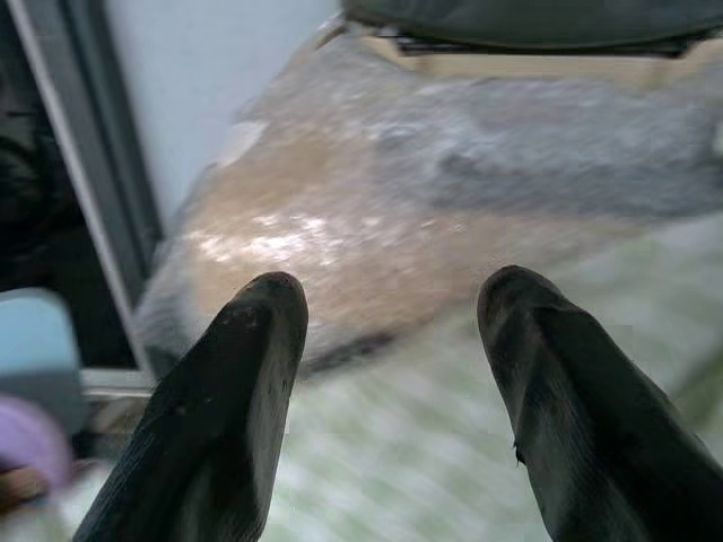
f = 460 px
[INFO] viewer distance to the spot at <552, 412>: 0.07 m
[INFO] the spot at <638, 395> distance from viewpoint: 0.06 m
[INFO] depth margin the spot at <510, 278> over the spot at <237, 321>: 0.02 m
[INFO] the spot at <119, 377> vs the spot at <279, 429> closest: The spot at <279, 429>
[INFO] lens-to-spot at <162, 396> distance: 0.06 m
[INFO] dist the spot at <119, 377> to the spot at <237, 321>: 0.86 m
